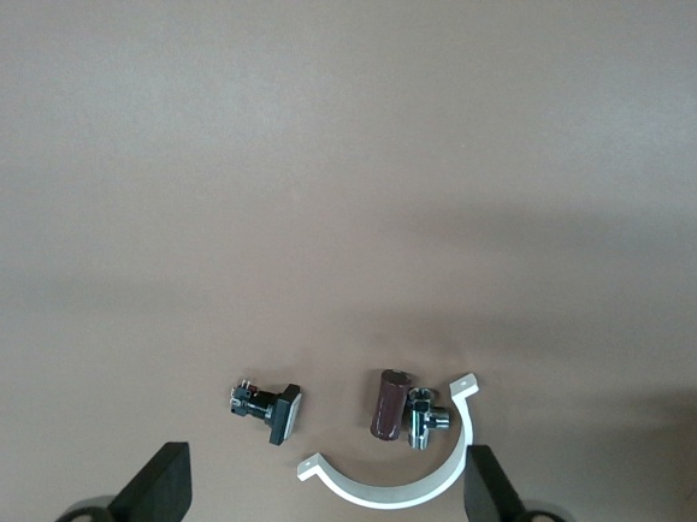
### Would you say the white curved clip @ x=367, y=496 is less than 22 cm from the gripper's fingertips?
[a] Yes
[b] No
b

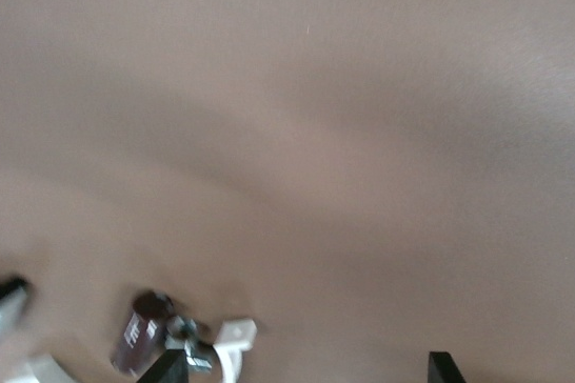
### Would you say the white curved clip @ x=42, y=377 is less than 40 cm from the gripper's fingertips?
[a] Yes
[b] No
a

